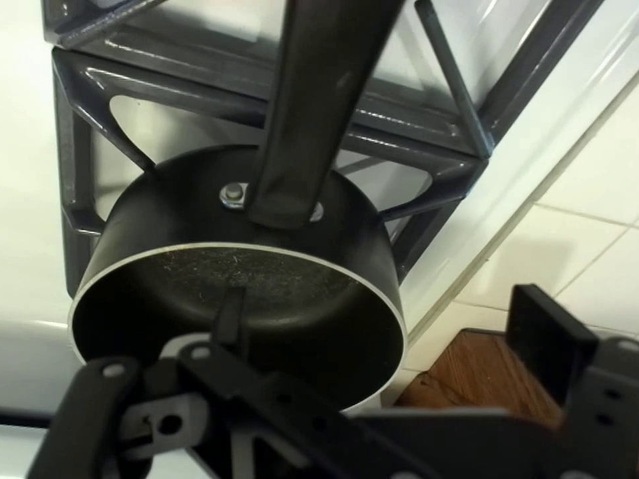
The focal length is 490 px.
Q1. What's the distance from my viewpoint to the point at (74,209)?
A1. Roughly 31.7 cm.

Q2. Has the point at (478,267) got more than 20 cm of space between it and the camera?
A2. yes

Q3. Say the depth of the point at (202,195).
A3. 21.1 cm, roughly.

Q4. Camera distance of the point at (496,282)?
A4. Roughly 40.5 cm.

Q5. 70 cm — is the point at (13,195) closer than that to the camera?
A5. yes

